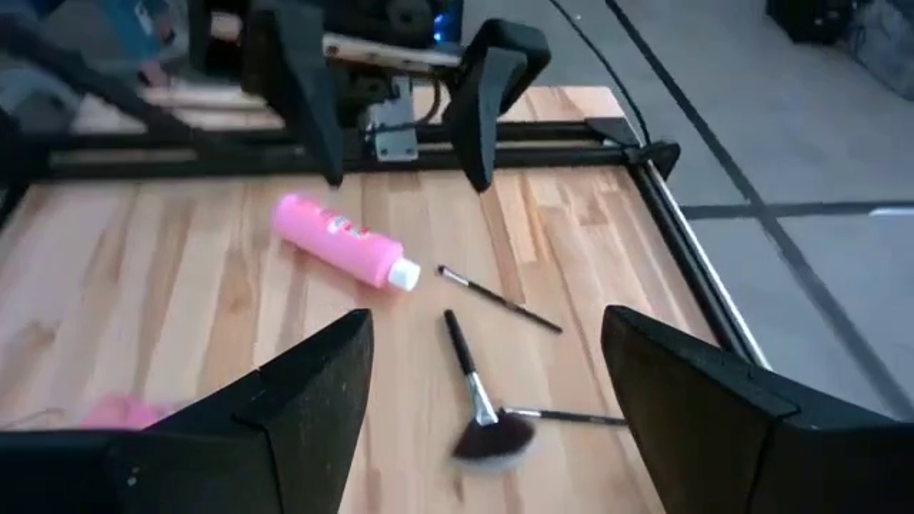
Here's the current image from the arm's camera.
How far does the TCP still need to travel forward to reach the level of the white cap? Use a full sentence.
The approach depth from the fingertips to the white cap is about 31.9 centimetres.

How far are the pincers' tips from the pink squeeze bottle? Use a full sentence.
The Euclidean distance from the gripper fingertips to the pink squeeze bottle is 35.6 centimetres.

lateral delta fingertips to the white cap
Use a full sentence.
The lateral offset of the white cap from the gripper fingertips is 5.9 centimetres to the left.

